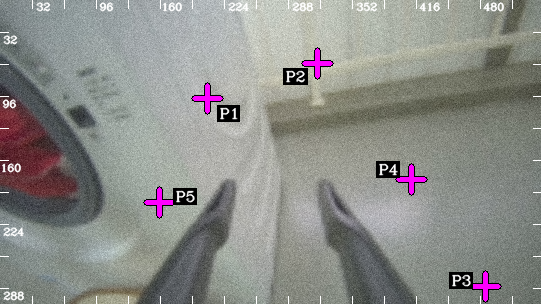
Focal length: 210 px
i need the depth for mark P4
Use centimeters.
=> I'd say 62 centimetres.
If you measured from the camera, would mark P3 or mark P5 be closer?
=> Closer: mark P5
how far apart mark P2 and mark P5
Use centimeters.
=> About 87 centimetres, straight-line.
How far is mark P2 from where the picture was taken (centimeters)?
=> Somewhere near 90 centimetres.
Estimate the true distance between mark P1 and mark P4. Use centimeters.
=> Roughly 64 centimetres.
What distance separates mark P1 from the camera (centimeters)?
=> 27 centimetres from the camera.
